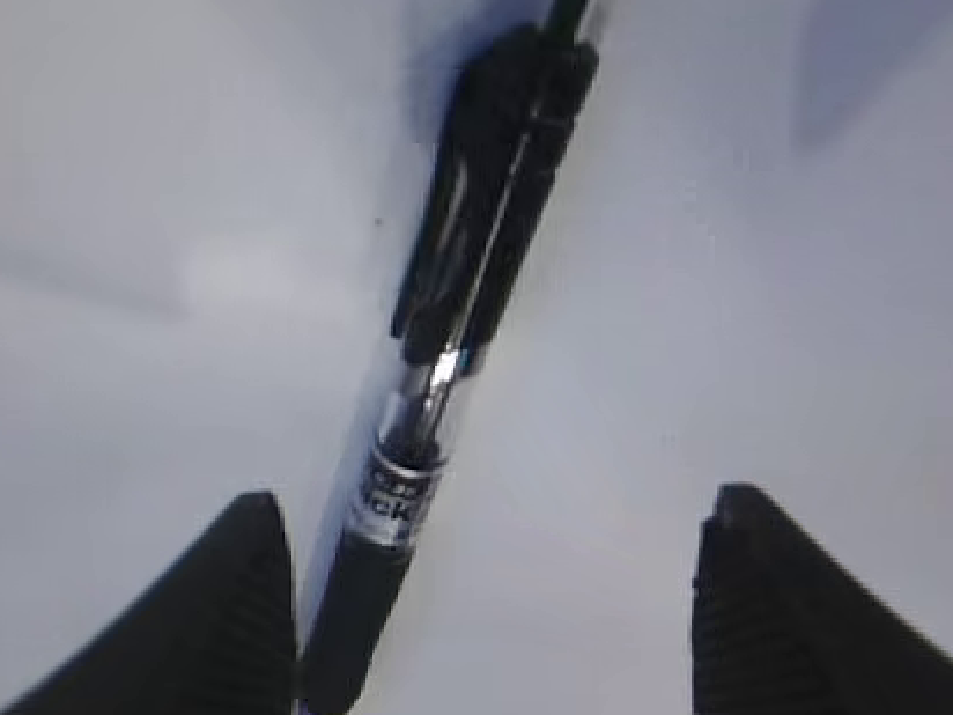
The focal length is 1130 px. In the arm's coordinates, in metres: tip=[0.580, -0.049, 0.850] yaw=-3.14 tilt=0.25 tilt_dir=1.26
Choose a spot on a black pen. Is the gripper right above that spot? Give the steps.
Black pen: pixel (468, 269)
Where the gripper would land: (505, 290)
Offset right in the picture: about -0.005 m
Offset up in the picture: about 0.003 m
Picture right, in the arm's axes = (cos(yaw), sin(yaw)) = (cos(-3.14), sin(-3.14)) = (-1.000, -0.002)
Picture up, in the arm's axes = (-sin(yaw), cos(yaw)) = (0.002, -1.000)
Move = offset right * picture right + offset up * picture up = -0.005 * (-1.000, -0.002) + 0.003 * (0.002, -1.000) = (0.005, -0.003) m
Goal = tip + move = (0.580, -0.049) + (0.005, -0.003) = (0.585, -0.052) m
Distance to move = sqrt(0.005^2 + (-0.003)^2) = 0.006 m
Lined up (within 0.02 m)? 0.006 < 0.02, so yes
